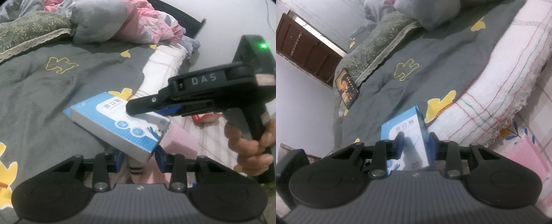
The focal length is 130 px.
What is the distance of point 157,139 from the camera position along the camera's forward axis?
13.3 centimetres

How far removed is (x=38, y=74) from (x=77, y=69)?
0.286 feet

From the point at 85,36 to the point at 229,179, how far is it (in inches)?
17.95

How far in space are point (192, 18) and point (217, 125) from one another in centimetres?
156.3

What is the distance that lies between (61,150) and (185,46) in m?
1.369

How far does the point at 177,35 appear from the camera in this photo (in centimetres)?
83.8

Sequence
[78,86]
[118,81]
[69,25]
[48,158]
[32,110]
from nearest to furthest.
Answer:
[48,158] < [32,110] < [78,86] < [118,81] < [69,25]

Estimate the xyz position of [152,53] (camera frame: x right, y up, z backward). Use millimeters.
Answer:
(63, 258, -530)

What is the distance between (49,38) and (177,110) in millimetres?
377

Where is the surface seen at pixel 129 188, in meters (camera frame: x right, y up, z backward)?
(-0.005, -0.038, -0.057)

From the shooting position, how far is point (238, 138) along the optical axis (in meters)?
0.117

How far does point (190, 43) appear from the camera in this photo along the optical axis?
1.221 metres

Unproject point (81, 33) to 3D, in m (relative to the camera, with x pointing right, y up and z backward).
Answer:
(-0.179, 0.248, -0.329)

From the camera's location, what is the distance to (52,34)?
26.7 centimetres

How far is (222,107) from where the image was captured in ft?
0.395

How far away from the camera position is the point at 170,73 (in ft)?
1.273

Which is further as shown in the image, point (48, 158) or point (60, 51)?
point (60, 51)

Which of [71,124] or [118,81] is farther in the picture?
[118,81]

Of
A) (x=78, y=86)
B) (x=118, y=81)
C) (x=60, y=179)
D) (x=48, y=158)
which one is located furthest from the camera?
(x=118, y=81)

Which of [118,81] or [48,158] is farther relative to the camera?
[118,81]

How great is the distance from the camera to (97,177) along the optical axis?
0.218 feet

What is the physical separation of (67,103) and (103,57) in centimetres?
21.6

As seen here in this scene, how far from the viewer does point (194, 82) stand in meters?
0.091
